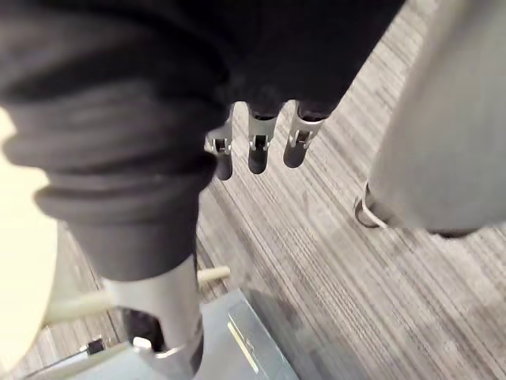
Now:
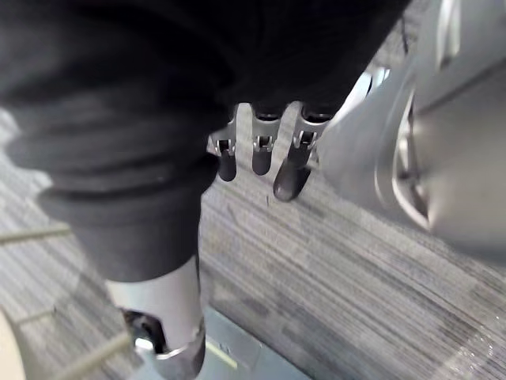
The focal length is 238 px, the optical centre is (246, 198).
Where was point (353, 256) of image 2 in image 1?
[433, 307]
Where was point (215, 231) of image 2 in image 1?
[276, 216]
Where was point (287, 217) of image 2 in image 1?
[367, 232]
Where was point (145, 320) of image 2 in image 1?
on the gripper
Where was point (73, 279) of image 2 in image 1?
hidden
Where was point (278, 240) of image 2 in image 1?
[346, 253]
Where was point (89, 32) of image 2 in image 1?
on the gripper
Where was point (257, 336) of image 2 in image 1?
[279, 346]
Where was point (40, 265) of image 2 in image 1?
hidden
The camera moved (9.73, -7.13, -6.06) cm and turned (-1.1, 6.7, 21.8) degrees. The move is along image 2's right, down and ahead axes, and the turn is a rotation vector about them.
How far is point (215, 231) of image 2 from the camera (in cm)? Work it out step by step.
Same point in image 1: (276, 216)
Lens distortion: small
With the camera's turn undone = (276, 216) rotated by (1.1, -6.7, -21.8) degrees = (252, 204)
Disparity in x = 252 − 215 = 37 px
Pixels from centre = 252 − 246 = 6 px
Depth = (focal length × move right − pixels from centre × move ahead) / disparity = (238 × 9.73 − 6 × (-6.06)) / 37 = (2315.74 − (-36.36)) / 37 = 2352.1 / 37 = 63.6 cm
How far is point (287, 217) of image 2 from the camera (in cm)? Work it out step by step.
Same point in image 1: (367, 232)
Lens distortion: small
With the camera's turn undone = (367, 232) rotated by (1.1, -6.7, -21.8) degrees = (337, 186)
Disparity in x = 337 − 287 = 50 px
Pixels from centre = 337 − 246 = 91 px
Depth = (focal length × move right − pixels from centre × move ahead) / disparity = (238 × 9.73 − 91 × (-6.06)) / 50 = (2315.74 − (-551.46)) / 50 = 2867.2 / 50 = 57.3 cm
